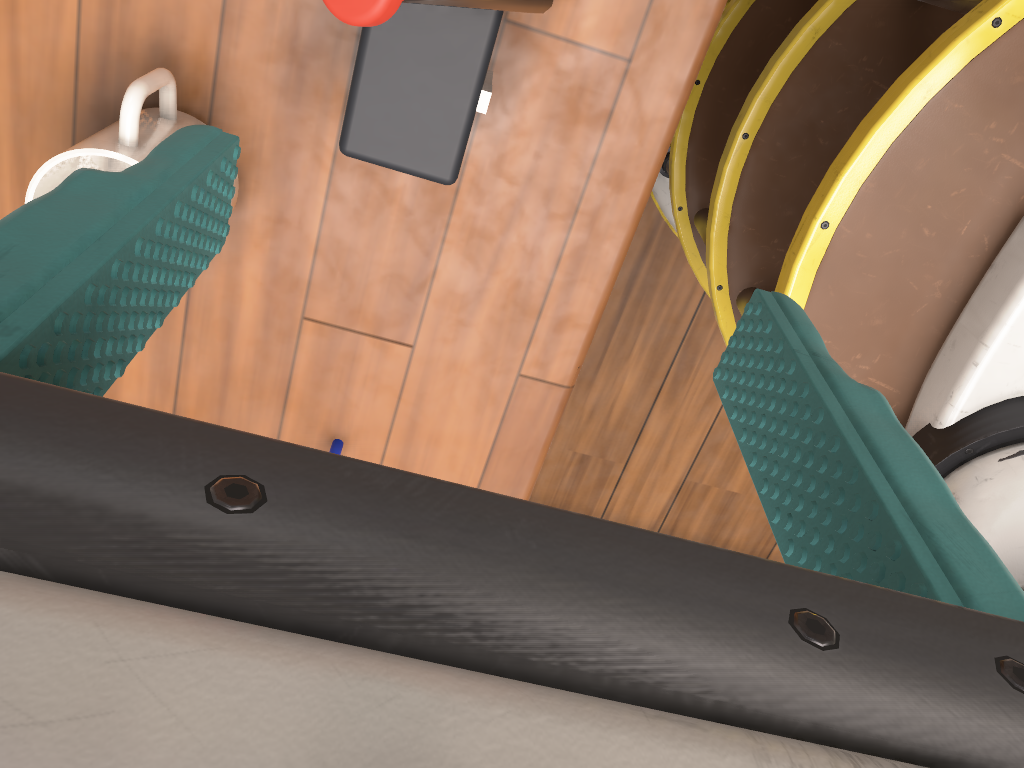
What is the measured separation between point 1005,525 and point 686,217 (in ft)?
1.902

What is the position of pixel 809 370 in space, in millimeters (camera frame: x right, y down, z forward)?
(54, -2, 155)

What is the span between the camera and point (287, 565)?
0.207 feet

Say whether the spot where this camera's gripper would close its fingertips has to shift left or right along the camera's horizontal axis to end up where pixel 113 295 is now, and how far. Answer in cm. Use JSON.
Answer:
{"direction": "left", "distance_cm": 5.2}

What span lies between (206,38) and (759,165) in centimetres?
47.0

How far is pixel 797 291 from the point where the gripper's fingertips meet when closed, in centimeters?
45.2

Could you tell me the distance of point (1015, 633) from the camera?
0.275ft

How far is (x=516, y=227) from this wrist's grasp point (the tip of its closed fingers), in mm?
469

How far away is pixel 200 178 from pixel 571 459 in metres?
1.631

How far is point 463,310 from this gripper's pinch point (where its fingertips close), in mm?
498

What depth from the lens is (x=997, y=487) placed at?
55.3 centimetres

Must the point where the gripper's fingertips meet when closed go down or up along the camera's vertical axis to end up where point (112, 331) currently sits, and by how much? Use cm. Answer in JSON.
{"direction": "down", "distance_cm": 1.8}

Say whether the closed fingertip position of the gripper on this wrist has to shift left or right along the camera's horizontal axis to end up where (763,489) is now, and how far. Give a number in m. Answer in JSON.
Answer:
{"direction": "right", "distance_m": 0.050}

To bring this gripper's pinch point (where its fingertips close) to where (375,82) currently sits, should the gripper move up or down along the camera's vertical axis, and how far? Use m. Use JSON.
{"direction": "up", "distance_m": 0.138}

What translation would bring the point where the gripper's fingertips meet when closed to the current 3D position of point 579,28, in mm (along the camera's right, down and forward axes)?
(49, -212, 389)

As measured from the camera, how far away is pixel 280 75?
58.8 centimetres

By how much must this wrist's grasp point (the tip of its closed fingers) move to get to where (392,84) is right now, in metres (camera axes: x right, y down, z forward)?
(-0.061, -0.137, 0.282)

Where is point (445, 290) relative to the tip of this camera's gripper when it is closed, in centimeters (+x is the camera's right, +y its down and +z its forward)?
(-4.8, -4.8, 48.7)

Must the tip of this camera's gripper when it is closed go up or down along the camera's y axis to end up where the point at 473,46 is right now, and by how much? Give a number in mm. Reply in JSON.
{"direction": "up", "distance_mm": 154}

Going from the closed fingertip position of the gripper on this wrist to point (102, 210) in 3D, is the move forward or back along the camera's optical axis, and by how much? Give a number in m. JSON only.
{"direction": "back", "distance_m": 0.060}
